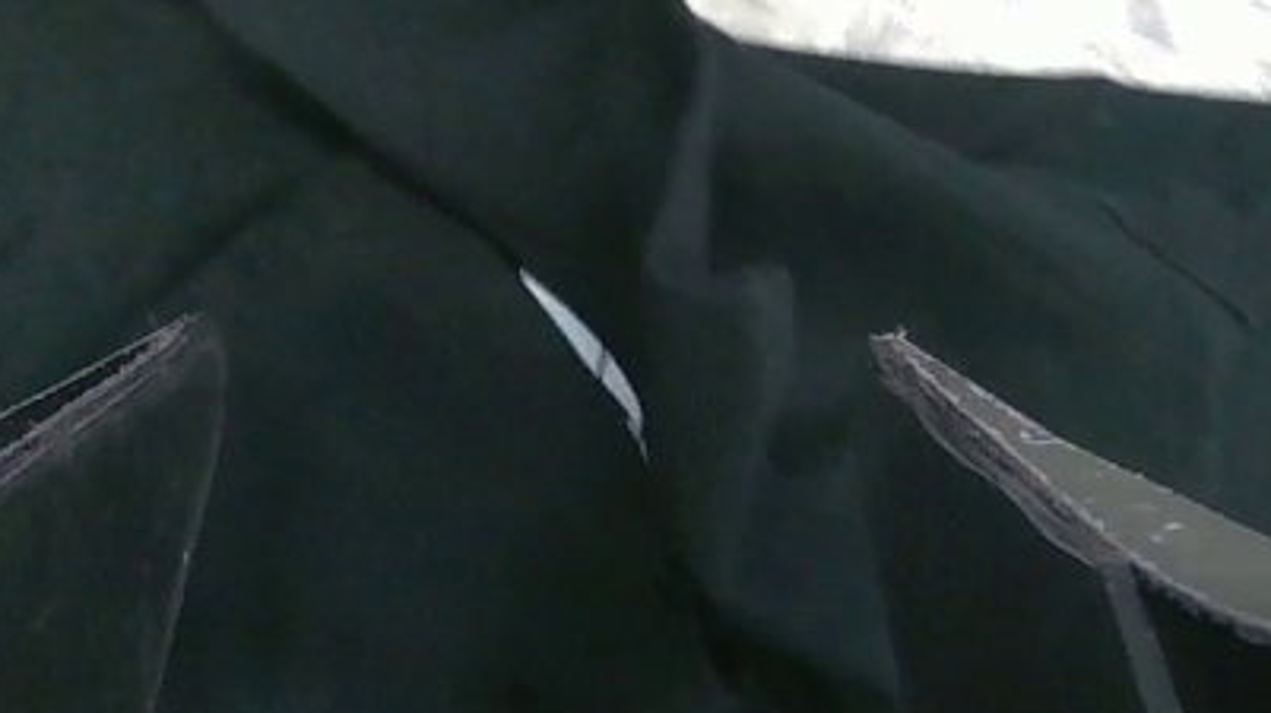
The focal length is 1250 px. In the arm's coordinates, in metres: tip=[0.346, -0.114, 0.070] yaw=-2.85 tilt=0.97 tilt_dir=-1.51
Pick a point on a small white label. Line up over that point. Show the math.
Small white label: at (591, 362)
Where the gripper would land: (444, 337)
Gap right in the picture: about 0.025 m
Gap up in the picture: about -0.004 m
Picture right, in the arm's axes = (cos(yaw), sin(yaw)) = (cos(-2.85), sin(-2.85)) = (-0.958, -0.287)
Picture up, in the arm's axes = (-sin(yaw), cos(yaw)) = (0.287, -0.958)
Move = gap right * picture right + gap up * picture up = 0.025 * (-0.958, -0.287) + (-0.004) * (0.287, -0.958) = (-0.025, -0.003) m
Target = tip + move = (0.346, -0.114) + (-0.025, -0.003) = (0.321, -0.117) m
Distance to move = sqrt((-0.025)^2 + (-0.003)^2) = 0.025 m
Lined up to begin with (within 0.02 m)? 0.025 >= 0.02, so no
